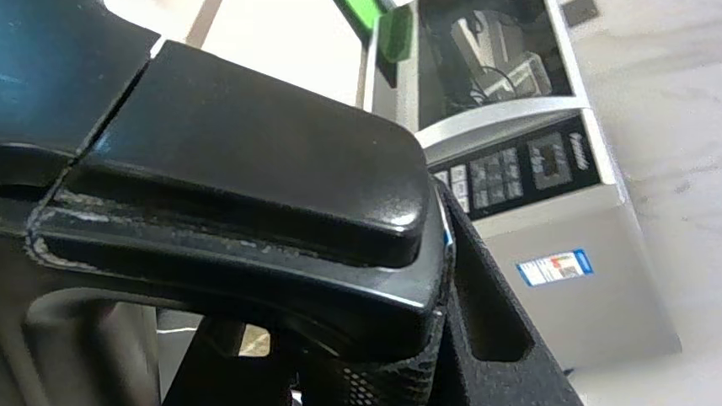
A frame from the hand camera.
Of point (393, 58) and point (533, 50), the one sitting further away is point (393, 58).
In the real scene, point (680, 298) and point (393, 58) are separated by 529 mm, point to point.
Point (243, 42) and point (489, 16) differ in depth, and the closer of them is point (243, 42).
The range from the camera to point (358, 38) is 915 mm.
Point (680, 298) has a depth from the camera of 798 mm.
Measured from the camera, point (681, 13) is 1110 mm away.
